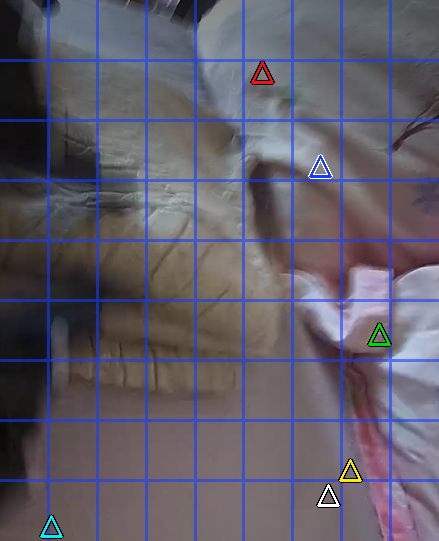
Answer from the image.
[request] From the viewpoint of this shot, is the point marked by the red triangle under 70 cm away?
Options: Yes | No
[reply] Yes
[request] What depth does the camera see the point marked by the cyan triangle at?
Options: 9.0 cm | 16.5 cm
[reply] 9.0 cm
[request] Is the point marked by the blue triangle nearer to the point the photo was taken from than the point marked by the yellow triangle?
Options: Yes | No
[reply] No
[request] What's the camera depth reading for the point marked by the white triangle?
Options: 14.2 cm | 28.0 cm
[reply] 14.2 cm
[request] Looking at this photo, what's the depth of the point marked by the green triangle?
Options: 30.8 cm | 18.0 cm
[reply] 18.0 cm
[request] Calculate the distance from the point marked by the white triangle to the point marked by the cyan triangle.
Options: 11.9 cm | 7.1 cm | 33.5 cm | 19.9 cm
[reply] 11.9 cm
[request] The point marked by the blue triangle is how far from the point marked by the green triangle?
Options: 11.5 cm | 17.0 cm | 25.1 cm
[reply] 11.5 cm
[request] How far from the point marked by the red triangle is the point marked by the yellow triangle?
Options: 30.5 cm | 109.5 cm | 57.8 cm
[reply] 30.5 cm
